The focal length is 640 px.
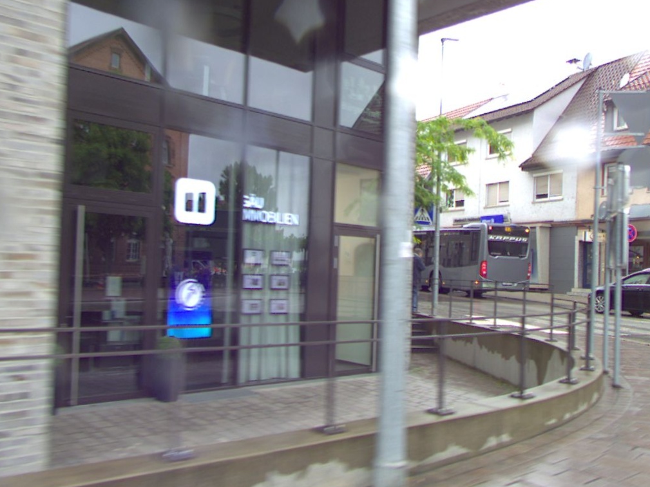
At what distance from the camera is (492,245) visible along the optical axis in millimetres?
26142

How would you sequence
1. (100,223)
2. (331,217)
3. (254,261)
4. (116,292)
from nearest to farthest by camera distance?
(254,261) < (331,217) < (116,292) < (100,223)

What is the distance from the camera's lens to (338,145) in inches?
425

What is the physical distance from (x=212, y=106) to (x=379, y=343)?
495 cm

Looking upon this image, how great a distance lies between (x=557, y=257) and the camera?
99.3 ft

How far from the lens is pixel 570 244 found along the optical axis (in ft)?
97.3

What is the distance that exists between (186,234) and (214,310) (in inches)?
68.3

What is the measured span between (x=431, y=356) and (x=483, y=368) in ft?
6.42

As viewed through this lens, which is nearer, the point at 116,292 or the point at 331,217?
the point at 331,217

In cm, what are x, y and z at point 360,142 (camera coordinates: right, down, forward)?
(61, -168, 1111)

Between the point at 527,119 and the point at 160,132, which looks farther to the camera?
the point at 527,119

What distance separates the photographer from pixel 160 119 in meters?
8.51

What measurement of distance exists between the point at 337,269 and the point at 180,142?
326 centimetres

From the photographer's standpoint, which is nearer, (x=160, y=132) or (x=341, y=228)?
(x=160, y=132)

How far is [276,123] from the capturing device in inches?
389

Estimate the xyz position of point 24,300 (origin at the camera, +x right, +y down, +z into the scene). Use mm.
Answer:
(-2083, 381, 4401)

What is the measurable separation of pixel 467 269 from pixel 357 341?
1583 cm

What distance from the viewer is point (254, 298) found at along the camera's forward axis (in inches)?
389

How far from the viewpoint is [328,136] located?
10.6 metres

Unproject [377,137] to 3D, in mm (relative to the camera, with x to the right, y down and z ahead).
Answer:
(939, -1811, 11397)

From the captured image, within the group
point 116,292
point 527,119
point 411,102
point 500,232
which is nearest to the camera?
point 411,102

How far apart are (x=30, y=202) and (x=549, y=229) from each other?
29.0 m

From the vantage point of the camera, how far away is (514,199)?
32990 millimetres
